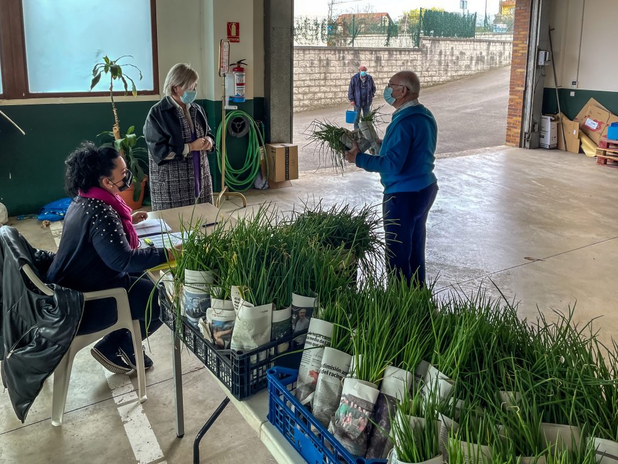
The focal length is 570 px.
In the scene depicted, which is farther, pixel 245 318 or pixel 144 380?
pixel 144 380

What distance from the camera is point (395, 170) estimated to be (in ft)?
11.0

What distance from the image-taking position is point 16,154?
6.22m

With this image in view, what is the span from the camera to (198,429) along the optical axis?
2.71m

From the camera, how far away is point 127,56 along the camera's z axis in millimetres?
6699

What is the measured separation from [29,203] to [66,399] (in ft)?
13.6

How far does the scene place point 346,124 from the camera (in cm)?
1381

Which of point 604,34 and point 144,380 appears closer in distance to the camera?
point 144,380

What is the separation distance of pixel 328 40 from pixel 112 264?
1586cm

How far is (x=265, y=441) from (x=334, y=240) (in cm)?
104

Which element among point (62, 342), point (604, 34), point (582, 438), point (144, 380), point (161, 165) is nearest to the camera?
point (582, 438)

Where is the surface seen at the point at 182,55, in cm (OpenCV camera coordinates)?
(-155, -217, 697)

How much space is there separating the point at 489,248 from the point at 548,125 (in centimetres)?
632

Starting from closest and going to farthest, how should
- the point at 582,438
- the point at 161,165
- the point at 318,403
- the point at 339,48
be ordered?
the point at 582,438, the point at 318,403, the point at 161,165, the point at 339,48

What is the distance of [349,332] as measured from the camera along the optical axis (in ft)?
5.02

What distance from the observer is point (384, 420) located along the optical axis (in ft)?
4.35

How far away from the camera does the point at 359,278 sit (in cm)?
208

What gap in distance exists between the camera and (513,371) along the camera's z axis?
1.36 meters

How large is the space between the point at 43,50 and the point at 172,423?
502 centimetres

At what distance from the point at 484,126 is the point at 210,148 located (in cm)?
1147

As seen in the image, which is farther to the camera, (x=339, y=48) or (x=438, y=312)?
(x=339, y=48)

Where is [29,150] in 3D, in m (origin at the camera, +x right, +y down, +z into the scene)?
(-3.09, -0.90, 6.29)

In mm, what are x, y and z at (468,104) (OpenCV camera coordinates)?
(4794, -3848, 17125)
